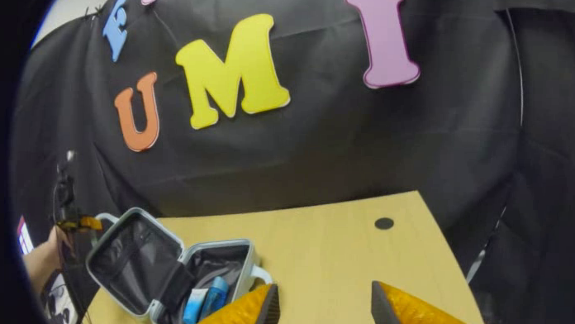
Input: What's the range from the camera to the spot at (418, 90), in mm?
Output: Estimated at 689 mm.
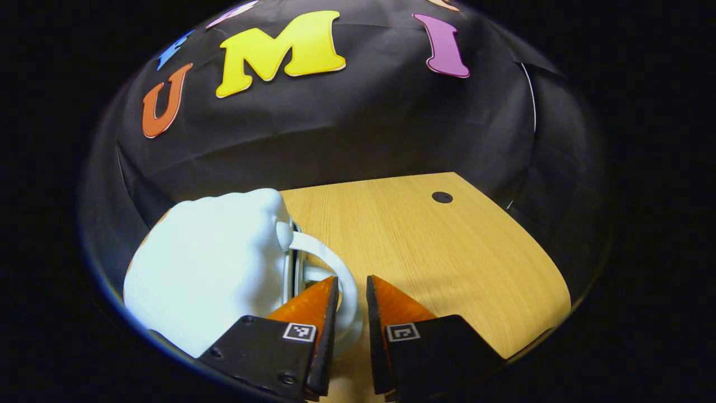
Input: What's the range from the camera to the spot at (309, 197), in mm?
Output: Estimated at 436 mm.
